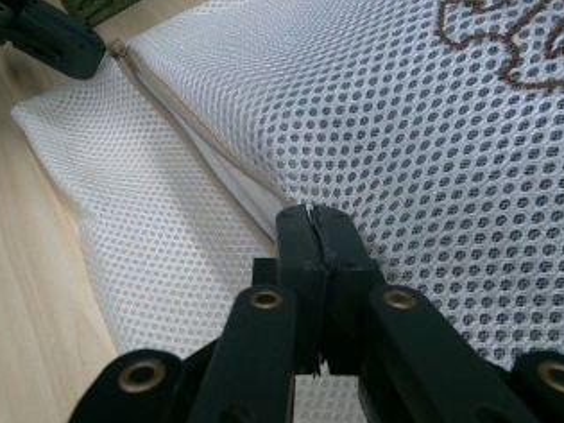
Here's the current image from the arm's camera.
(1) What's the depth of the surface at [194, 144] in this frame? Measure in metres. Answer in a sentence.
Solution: Relative to the camera, the surface at [194, 144] sits at a depth of 0.201 metres.
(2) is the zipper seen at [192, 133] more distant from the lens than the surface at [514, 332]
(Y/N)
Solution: Y.
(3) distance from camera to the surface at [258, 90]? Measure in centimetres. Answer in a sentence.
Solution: The surface at [258, 90] is at a depth of 17.4 centimetres.
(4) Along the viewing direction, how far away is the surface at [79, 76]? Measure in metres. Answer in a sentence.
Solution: The surface at [79, 76] sits 0.224 metres from the camera.
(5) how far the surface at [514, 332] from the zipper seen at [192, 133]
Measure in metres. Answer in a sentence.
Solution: Measured point to point, the surface at [514, 332] and the zipper seen at [192, 133] are 0.162 metres apart.
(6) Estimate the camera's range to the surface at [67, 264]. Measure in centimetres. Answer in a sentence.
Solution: The z-distance from the camera to the surface at [67, 264] is 19.4 centimetres.
